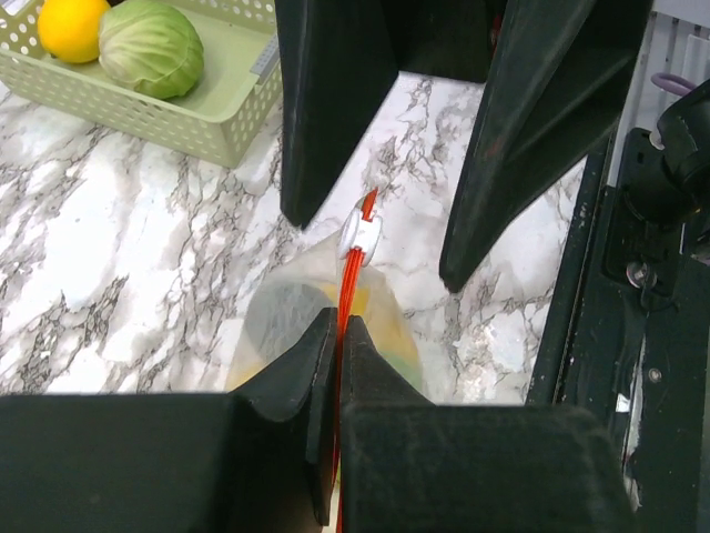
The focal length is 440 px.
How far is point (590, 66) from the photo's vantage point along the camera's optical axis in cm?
11.9

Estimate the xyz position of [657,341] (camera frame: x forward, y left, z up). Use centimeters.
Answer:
(40.6, -28.3, -6.6)

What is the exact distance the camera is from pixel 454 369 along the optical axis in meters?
0.387

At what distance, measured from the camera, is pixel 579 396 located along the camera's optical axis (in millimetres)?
386

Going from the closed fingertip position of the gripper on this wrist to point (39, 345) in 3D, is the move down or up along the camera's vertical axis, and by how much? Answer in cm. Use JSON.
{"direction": "down", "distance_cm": 4.5}

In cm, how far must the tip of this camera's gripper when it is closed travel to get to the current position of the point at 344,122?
7.0

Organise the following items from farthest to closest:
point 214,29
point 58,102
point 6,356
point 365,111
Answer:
point 214,29, point 58,102, point 6,356, point 365,111

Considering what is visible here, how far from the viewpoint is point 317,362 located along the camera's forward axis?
0.317ft

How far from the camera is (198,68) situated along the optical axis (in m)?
0.448

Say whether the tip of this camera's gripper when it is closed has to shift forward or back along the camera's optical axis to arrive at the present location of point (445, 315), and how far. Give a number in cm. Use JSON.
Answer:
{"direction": "forward", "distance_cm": 25.6}

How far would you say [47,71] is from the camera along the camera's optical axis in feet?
1.287

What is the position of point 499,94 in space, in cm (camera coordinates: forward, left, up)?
(10.2, -3.3, 4.2)

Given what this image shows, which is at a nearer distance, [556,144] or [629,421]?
[556,144]

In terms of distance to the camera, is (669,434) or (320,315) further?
(669,434)

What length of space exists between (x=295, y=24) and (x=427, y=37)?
0.050m

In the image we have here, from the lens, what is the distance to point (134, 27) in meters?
0.405

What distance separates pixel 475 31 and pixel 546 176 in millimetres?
52

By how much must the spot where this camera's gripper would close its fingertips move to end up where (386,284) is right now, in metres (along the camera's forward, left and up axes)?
(0.263, -0.033, 0.006)

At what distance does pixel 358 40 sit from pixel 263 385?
116mm

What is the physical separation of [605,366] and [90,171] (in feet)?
1.764

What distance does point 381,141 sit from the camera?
0.477 meters

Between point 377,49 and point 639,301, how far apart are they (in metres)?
0.394

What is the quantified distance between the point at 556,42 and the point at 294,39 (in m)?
0.073

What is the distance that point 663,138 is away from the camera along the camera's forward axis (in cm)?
38.2

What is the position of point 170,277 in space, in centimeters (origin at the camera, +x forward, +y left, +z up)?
(40.2, 17.4, -0.5)

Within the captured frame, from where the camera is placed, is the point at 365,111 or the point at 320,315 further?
the point at 365,111

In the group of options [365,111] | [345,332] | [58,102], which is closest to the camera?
[345,332]
